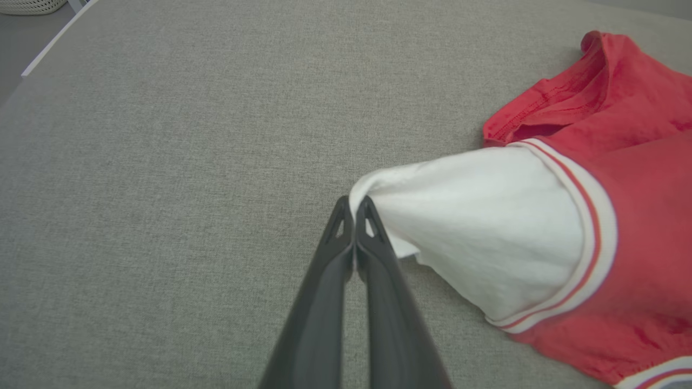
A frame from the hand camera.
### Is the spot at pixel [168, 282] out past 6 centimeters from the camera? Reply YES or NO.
YES

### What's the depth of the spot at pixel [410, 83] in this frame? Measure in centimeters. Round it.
Close to 22 centimeters.

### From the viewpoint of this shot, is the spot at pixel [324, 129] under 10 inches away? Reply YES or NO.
YES

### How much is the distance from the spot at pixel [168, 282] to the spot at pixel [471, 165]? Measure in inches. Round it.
7 inches

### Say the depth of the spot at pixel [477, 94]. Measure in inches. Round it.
I'd say 8 inches.

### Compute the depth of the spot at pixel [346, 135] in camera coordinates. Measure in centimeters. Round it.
20 centimeters, roughly.

